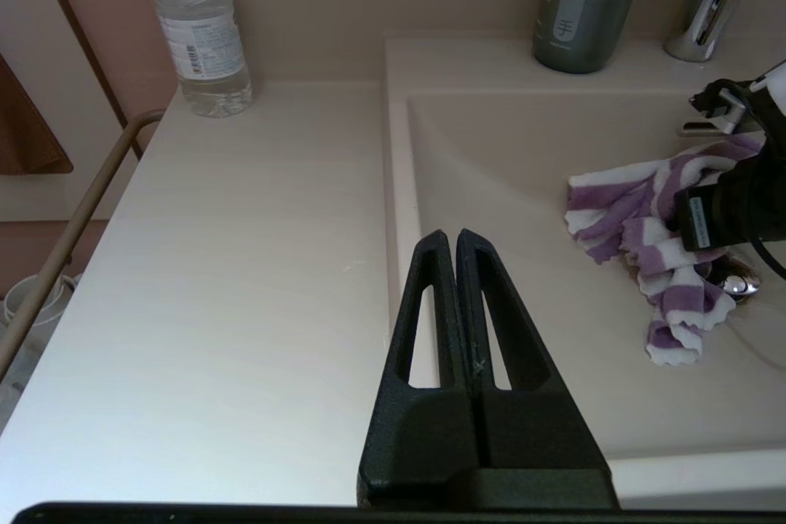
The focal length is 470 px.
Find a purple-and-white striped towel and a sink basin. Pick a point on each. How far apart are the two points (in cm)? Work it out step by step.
Purple-and-white striped towel: at (621, 199), depth ≈ 44.5 cm
Sink basin: at (766, 405), depth ≈ 36.2 cm
Difference in the image plane ≈ 18.9 cm
Depth difference = 44.5 − 36.2 = 8.3 cm
Distance = √(difference in the image plane² + depth difference²) = √(18.9² + 8.3²) = 20.6 cm
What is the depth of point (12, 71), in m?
0.49
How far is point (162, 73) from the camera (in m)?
0.53
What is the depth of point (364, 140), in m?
0.46
